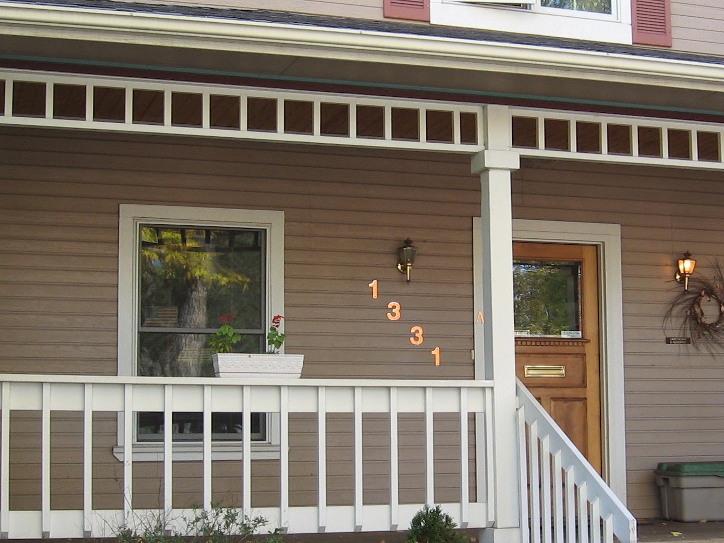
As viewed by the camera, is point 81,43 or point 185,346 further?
point 185,346

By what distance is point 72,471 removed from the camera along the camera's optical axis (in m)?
7.78

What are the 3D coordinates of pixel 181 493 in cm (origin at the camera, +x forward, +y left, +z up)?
(793, 119, -147)

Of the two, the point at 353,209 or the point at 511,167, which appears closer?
the point at 511,167

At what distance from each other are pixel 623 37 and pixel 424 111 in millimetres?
2608

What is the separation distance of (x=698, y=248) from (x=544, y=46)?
10.3 feet

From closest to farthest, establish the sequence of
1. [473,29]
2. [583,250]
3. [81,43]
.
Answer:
[81,43], [473,29], [583,250]

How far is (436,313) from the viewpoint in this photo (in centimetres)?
851

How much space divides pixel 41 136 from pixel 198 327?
1614mm

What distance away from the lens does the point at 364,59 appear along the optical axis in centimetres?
656

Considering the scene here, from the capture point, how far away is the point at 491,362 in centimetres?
685

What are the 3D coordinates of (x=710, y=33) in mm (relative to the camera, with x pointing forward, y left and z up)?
(9071, -2713, 1863)

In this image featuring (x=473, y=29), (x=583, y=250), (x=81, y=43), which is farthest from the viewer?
(x=583, y=250)

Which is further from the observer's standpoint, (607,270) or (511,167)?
(607,270)

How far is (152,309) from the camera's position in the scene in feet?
26.7

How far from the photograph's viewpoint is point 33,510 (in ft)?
21.8

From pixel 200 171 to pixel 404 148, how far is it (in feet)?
5.60

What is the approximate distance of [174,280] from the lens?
322 inches

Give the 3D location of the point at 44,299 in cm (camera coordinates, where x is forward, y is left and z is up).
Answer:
(790, 205, -19)

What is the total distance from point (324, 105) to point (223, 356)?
1.73m

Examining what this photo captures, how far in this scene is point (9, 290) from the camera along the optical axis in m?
7.85

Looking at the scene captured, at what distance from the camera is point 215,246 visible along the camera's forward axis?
829 cm

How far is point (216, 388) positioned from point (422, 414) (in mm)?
2330
